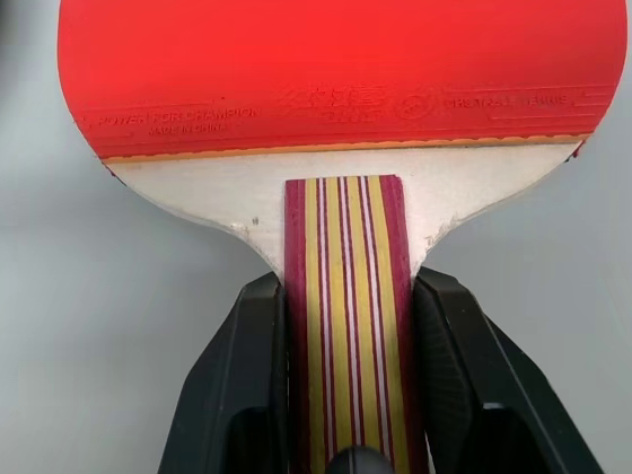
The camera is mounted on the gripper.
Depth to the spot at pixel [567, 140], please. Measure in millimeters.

approx. 104 mm

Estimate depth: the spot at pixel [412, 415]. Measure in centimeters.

approx. 7.4 cm

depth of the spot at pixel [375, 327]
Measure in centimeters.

approx. 7.8 cm

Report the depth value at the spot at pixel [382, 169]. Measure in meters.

approx. 0.099 m

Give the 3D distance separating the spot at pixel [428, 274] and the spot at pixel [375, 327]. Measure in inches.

approx. 0.6 in

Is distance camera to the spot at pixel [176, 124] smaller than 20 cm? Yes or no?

yes

